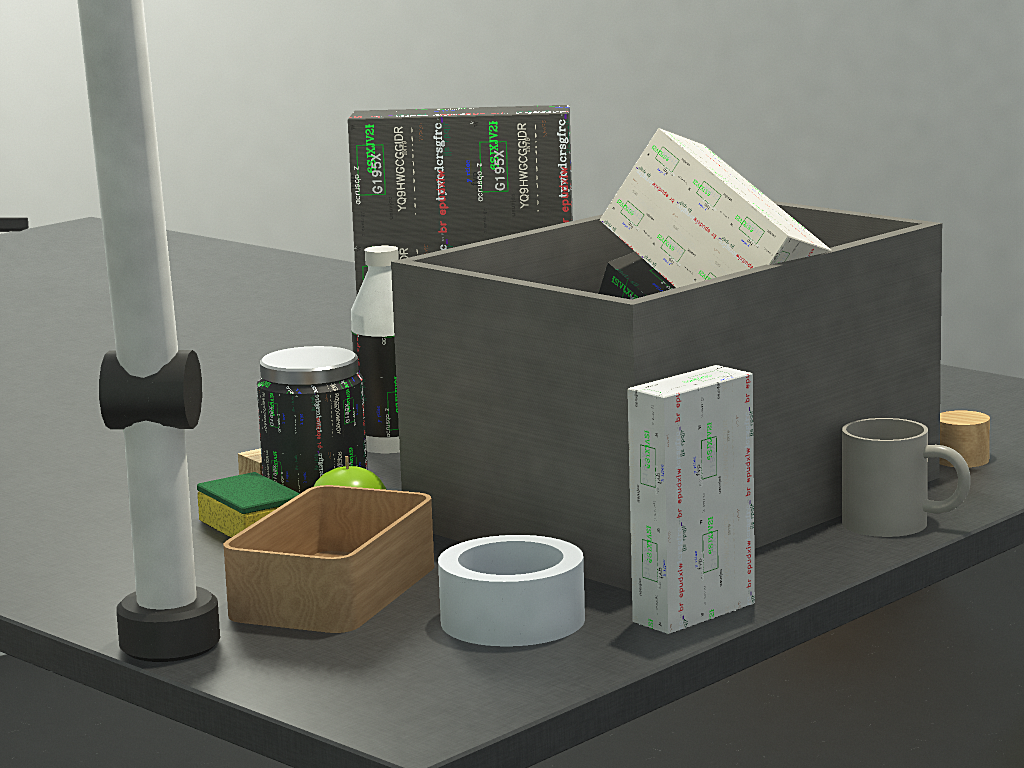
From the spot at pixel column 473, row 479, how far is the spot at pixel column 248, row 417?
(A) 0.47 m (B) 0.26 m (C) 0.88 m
A
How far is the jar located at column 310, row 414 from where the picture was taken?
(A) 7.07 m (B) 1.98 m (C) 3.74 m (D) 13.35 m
B
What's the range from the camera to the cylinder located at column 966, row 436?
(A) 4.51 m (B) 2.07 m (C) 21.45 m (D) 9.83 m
B
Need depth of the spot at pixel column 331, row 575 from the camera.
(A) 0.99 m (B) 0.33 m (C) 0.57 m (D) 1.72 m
D
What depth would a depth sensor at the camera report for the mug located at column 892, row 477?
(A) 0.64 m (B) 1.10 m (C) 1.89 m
C
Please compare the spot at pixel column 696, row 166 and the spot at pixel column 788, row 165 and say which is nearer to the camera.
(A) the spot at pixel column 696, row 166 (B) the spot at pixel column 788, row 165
A
